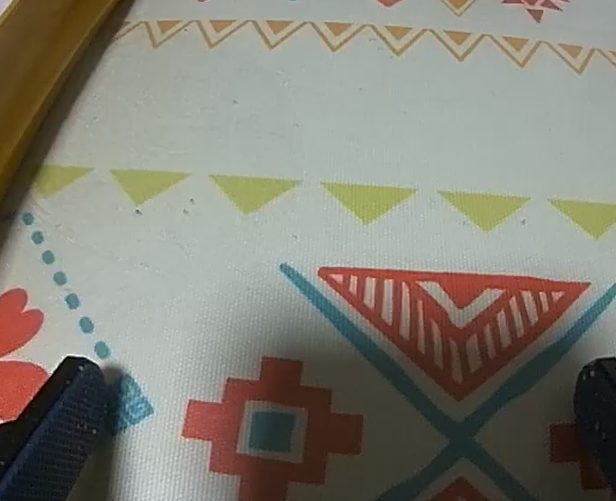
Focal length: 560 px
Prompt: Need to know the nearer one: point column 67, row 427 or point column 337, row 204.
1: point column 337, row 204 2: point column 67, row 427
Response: 2

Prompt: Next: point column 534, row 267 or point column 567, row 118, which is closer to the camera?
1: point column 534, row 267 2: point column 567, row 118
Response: 1

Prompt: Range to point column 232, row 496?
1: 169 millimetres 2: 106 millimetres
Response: 2

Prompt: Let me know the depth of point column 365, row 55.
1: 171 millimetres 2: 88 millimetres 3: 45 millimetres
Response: 1

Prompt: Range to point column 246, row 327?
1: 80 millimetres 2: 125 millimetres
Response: 2

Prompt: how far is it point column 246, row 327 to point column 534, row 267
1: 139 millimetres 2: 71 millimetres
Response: 2

